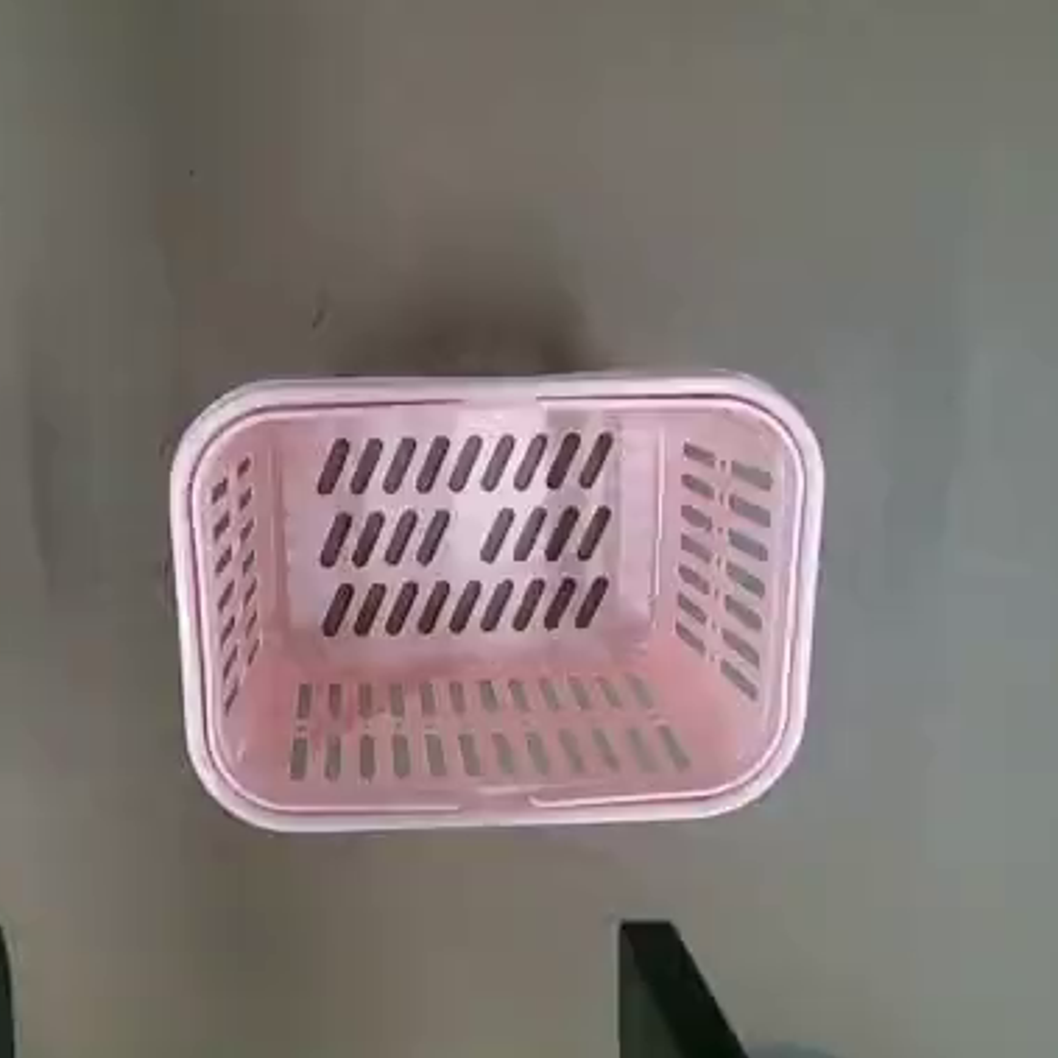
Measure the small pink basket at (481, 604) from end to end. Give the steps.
Physical size ≈ 27.3 cm
Opposite edges: (179, 609), (810, 591)
Size in pixels = √((810 − 179)² + (609 − 591)²) = 631 px
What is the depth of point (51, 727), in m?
0.635
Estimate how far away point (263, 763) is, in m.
0.509
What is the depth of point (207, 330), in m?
0.582
